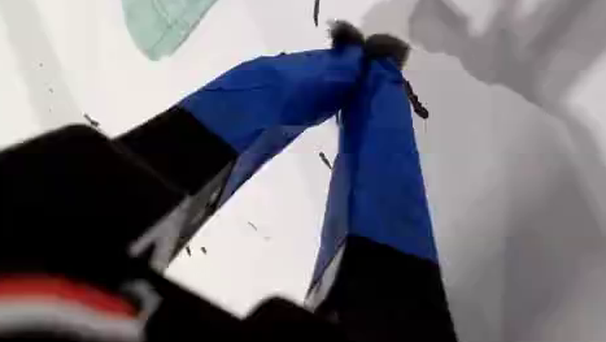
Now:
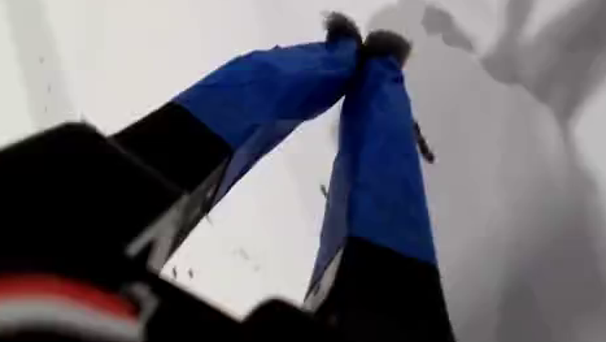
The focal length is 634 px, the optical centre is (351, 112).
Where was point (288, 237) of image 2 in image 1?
[290, 207]
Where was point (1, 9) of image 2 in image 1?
out of view
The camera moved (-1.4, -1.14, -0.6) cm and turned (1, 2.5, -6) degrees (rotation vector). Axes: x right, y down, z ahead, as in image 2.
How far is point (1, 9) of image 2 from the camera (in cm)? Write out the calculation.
Same point in image 1: out of view, so can't triangulate
Depth by eye ≈ 39.1 cm
